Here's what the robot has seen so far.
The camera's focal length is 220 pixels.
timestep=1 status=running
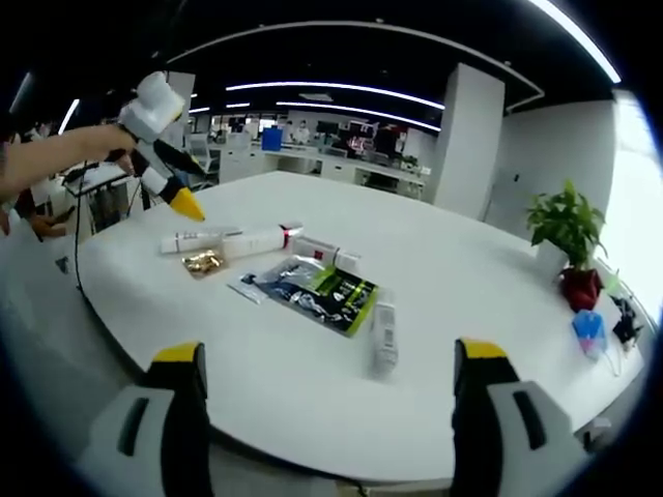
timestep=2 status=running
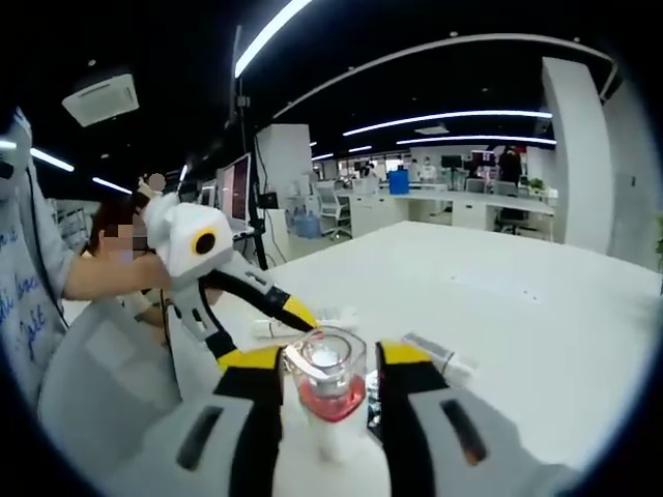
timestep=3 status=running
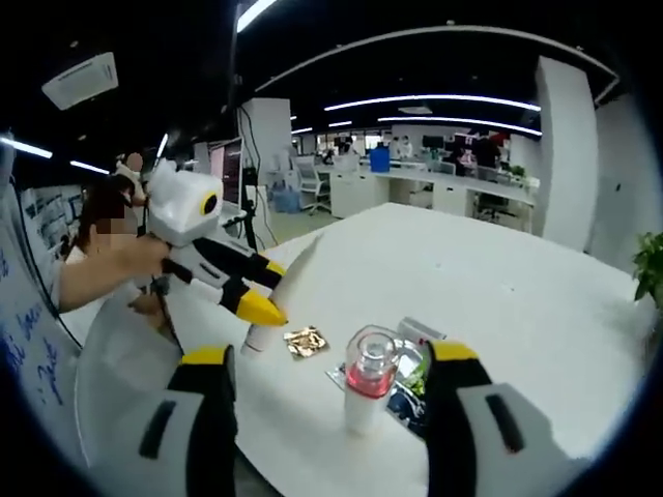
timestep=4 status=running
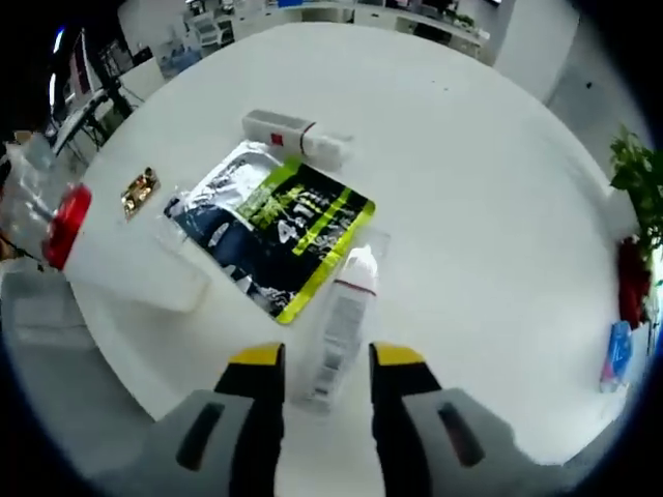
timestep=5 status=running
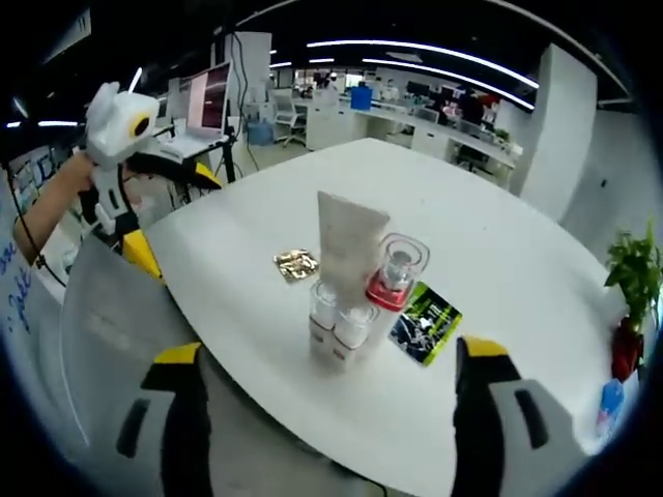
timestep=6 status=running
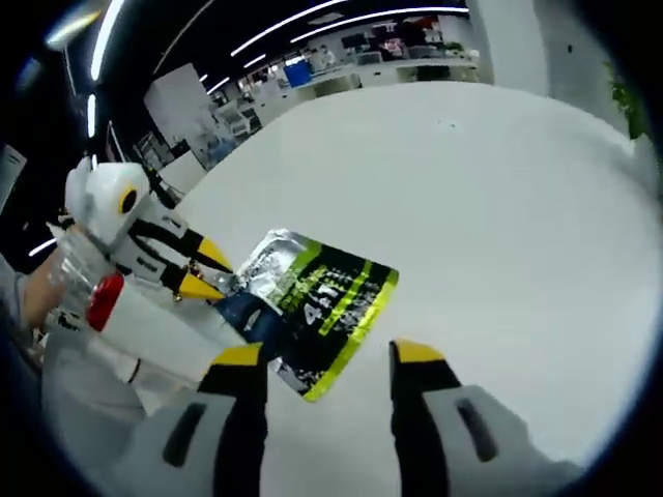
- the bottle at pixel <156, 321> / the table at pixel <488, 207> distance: 44.1 cm
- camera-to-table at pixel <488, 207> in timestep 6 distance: 17.0 cm
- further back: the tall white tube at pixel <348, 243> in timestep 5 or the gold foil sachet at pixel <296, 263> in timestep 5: The gold foil sachet
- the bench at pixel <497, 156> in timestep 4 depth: 21.0 cm
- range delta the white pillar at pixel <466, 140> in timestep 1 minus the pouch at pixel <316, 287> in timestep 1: 167.5 cm
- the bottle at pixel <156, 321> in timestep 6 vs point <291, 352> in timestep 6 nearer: Point <291, 352> in timestep 6
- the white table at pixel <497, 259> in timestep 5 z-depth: 40.0 cm
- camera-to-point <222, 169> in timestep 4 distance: 19.2 cm
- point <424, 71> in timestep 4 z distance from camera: 30.3 cm
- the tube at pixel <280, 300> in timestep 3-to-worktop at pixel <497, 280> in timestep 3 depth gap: 23.9 cm
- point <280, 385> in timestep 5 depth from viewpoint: 21.2 cm
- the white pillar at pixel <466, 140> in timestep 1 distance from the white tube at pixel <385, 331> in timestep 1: 272.2 cm
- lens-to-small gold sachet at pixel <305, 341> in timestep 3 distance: 34.3 cm
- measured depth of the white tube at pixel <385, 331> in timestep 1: 21.4 cm
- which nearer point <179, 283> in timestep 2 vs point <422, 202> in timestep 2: Point <179, 283> in timestep 2
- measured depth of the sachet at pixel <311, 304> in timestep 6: 17.0 cm
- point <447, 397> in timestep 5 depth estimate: 19.8 cm
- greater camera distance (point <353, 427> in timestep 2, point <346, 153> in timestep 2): Point <346, 153> in timestep 2
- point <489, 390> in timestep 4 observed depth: 11.5 cm
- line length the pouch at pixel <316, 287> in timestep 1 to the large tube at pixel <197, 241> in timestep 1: 22.7 cm
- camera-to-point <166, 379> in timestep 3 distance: 23.3 cm
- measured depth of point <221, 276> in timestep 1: 29.5 cm
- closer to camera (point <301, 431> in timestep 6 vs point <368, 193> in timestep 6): Point <301, 431> in timestep 6
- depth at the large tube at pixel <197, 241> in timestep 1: 33.5 cm
